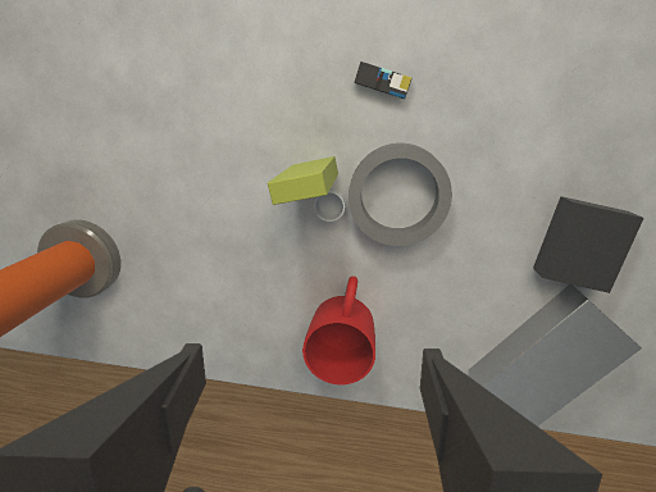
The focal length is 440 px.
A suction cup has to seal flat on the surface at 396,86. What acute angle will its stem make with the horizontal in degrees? 89
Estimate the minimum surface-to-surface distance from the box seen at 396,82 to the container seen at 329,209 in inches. 4
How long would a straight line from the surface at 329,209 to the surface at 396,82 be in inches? 6
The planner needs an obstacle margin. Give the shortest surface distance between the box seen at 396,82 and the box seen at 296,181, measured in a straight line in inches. 3
